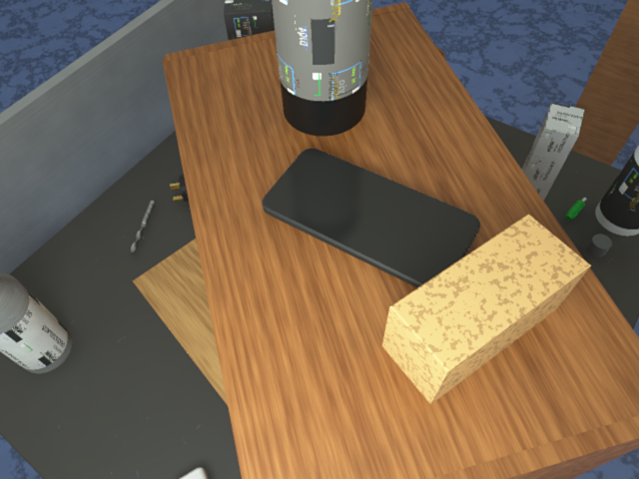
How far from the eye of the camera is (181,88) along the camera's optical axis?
0.501 m

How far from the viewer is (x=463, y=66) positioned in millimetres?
2305

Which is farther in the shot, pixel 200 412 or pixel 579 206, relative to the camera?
pixel 579 206

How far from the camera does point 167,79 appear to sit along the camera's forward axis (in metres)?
0.509

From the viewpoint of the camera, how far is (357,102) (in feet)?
1.460

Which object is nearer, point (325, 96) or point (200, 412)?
point (325, 96)

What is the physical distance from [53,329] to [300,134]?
40.9 cm

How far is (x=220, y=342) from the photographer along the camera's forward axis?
35.2 centimetres

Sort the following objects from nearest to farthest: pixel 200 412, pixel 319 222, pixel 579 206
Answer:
pixel 319 222 < pixel 200 412 < pixel 579 206

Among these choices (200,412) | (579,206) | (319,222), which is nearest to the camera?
(319,222)

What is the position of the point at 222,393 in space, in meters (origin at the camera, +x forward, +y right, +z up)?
(0.635, -0.120, -0.190)

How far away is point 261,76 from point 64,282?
44.0 centimetres

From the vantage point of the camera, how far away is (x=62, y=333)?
65.1 centimetres

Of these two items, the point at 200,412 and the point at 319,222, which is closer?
the point at 319,222

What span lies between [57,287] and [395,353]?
576 millimetres

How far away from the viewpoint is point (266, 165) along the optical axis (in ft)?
1.451

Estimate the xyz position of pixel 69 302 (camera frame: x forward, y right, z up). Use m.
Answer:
(0.710, -0.350, -0.089)

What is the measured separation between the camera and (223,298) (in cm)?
37.1

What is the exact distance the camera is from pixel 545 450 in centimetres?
31.1

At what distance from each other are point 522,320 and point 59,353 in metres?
0.573

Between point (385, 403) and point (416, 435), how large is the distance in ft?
0.084

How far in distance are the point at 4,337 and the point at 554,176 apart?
68.6cm

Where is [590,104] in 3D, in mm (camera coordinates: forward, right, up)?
(1717, 865, 433)
